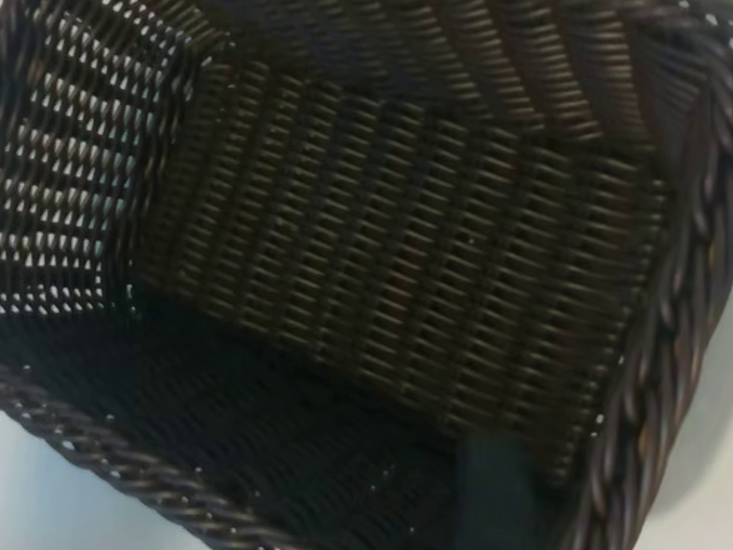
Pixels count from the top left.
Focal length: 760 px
Tell me the distance between the camera and point (720, 430).
26.5 centimeters
Tell me the distance from the viewpoint to point (48, 484).
38.6 centimeters
Point (720, 479) is how far from the camera?
26.2 centimeters
please estimate depth for point (715, 435)
26.5 centimeters
Estimate the distance that separates point (720, 430) and point (715, 435).
0.2 centimeters
